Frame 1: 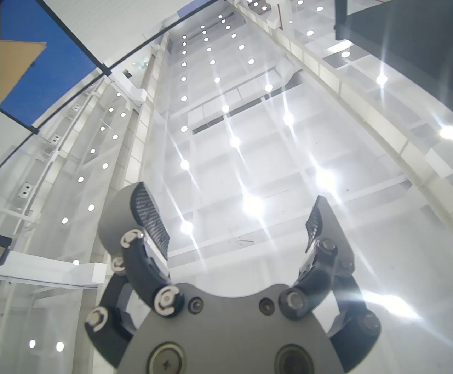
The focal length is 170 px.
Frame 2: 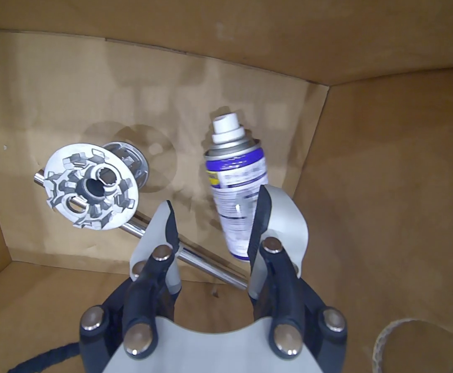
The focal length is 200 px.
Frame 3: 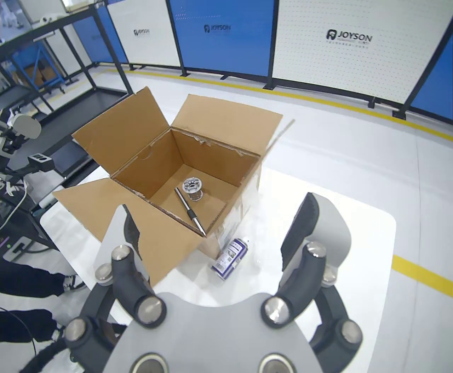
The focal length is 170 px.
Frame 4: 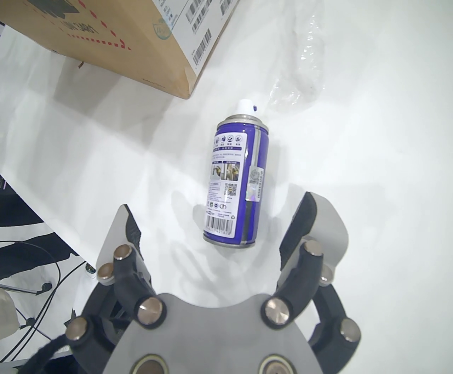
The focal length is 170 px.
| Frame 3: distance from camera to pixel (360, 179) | 1.23 metres |
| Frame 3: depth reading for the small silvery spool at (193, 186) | 0.50 metres |
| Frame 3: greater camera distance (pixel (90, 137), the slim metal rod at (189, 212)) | the slim metal rod at (189, 212) |
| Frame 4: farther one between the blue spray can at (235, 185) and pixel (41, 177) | pixel (41, 177) |
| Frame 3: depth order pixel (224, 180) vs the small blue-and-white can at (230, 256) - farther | pixel (224, 180) |
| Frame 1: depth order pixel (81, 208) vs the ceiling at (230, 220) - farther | pixel (81, 208) |
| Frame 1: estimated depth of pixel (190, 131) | 5.64 metres |
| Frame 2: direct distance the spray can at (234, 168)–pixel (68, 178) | 0.11 metres |
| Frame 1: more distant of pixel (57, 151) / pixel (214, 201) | pixel (57, 151) |
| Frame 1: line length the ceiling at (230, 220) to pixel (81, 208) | 4.79 metres |
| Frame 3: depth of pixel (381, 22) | 1.25 metres |
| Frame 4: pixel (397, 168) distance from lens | 0.13 metres |
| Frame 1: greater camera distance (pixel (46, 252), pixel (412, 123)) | pixel (46, 252) |
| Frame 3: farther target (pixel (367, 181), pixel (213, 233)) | pixel (367, 181) |
